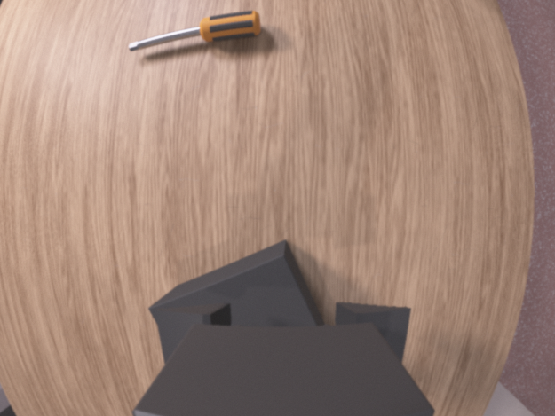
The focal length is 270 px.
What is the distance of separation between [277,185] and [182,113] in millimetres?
108

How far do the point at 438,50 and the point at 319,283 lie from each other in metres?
0.255

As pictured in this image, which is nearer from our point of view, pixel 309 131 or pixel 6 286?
pixel 309 131

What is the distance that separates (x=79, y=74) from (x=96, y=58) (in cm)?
2.8

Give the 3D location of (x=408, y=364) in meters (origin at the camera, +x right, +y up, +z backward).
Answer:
(0.132, -0.159, -0.221)

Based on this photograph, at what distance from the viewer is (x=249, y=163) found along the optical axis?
221 millimetres

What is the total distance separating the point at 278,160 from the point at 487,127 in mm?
214

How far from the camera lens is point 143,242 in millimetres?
229

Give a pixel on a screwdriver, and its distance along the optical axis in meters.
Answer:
[210, 29], 0.195 meters

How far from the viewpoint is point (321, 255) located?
0.727ft

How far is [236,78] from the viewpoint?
0.219 m

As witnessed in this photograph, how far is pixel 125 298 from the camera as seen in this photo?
0.233 metres

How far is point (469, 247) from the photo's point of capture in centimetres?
21.4

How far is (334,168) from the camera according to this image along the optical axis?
0.715 ft

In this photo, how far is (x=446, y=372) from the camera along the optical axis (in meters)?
0.220

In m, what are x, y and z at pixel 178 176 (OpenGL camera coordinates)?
(-0.086, 0.028, -0.225)

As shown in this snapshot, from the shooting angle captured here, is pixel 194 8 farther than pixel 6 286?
No
